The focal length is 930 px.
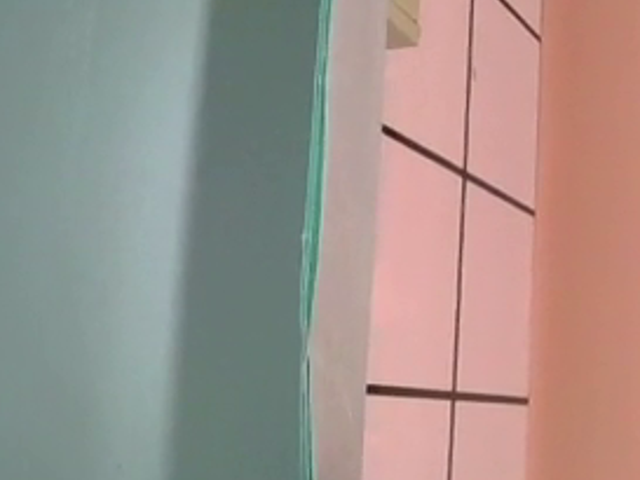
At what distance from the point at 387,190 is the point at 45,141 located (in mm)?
198

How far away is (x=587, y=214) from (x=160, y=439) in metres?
0.411

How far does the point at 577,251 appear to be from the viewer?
0.533 m

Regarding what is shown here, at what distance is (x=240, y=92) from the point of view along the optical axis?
0.563ft

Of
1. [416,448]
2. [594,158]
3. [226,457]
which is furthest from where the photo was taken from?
[594,158]

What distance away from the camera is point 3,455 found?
0.581ft

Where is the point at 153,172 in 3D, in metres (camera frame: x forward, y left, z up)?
(0.177, 0.032, 0.013)

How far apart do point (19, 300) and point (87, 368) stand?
0.069 feet

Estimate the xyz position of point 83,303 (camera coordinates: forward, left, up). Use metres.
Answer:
(0.178, 0.046, -0.012)

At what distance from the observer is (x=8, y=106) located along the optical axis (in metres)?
0.188

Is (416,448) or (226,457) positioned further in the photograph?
(416,448)

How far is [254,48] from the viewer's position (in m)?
0.172

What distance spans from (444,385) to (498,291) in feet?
0.250

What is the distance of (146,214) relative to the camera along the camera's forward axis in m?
0.176

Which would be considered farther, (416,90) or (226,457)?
(416,90)

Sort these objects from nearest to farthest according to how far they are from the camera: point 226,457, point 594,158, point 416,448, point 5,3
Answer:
1. point 226,457
2. point 5,3
3. point 416,448
4. point 594,158

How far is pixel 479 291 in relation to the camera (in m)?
0.443

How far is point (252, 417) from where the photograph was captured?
16.1cm

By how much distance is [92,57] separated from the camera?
0.184 m

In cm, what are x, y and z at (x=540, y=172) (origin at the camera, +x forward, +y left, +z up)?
(52.3, -12.1, 3.8)

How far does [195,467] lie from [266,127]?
0.203ft

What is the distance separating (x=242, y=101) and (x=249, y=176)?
0.014m

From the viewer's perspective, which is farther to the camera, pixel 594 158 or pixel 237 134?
pixel 594 158
